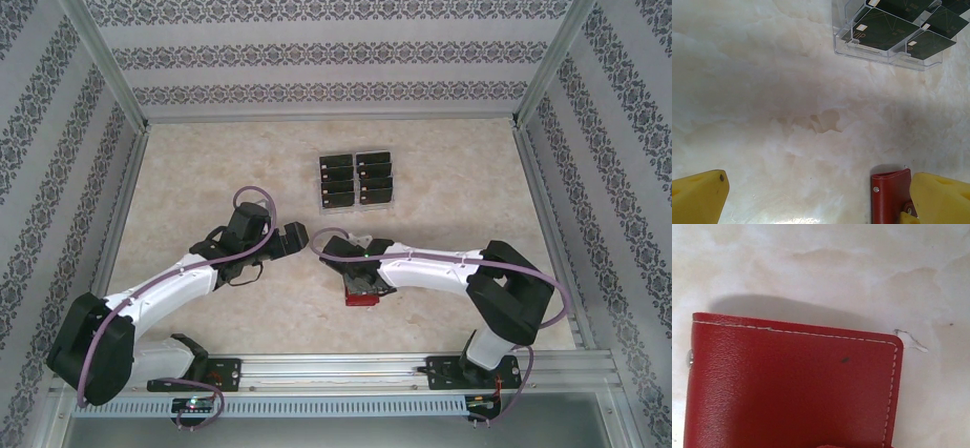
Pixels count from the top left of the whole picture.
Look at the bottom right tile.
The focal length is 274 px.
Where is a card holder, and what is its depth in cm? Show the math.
Location: (788, 403)
Endpoints: (685, 417), (891, 440)
Span in pixels = sqrt((891 - 685)^2 + (440 - 417)^2) = 207 px
Actual span ≈ 7.3 cm
Depth = focal length * actual span / span in pixels = 274 * 7.3 / 207 = 9.7 cm
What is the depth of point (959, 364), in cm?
11.7
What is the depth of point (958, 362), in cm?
11.6
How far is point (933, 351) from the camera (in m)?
0.115
